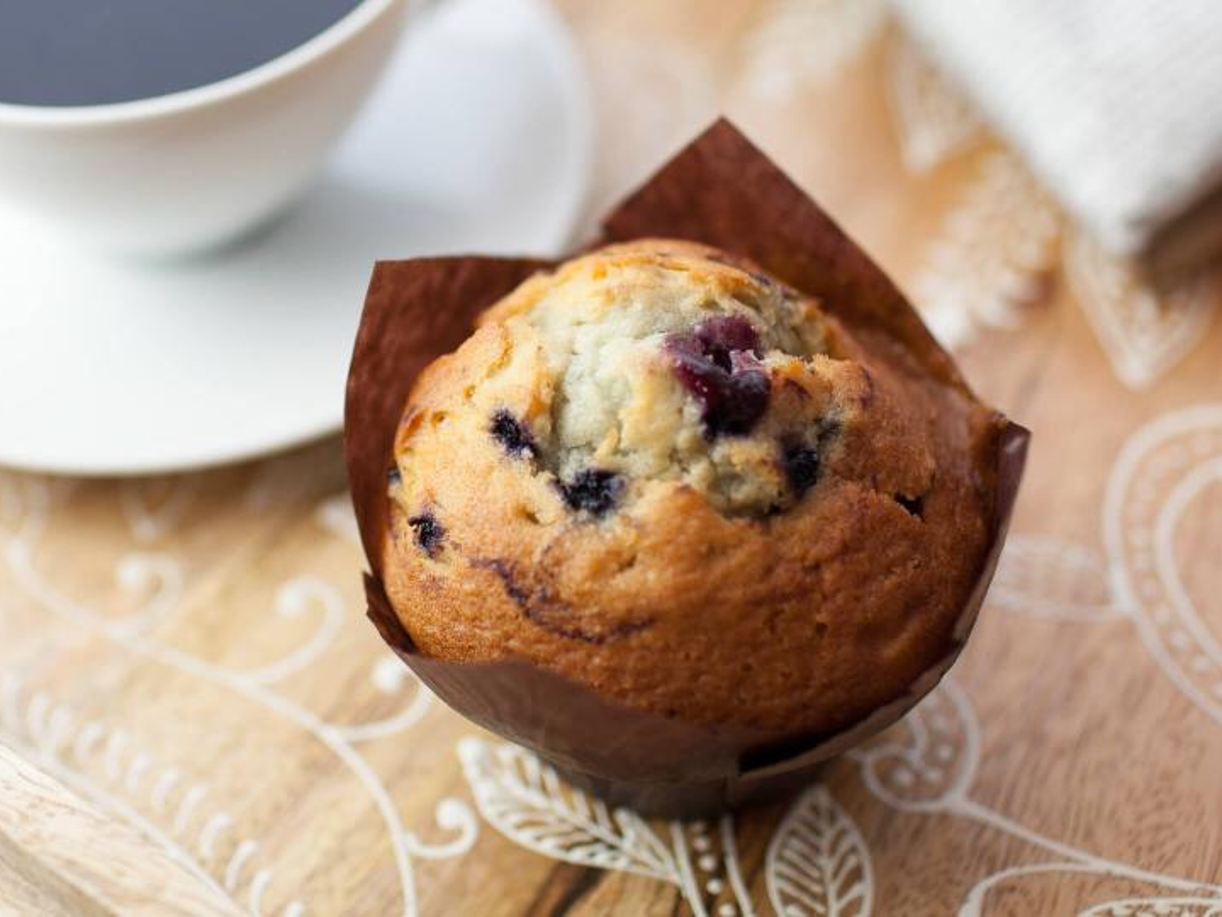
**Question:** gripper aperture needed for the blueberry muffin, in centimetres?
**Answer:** Best guess: 7.0 centimetres.

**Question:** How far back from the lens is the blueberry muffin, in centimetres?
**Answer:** Somewhere near 27.9 centimetres.

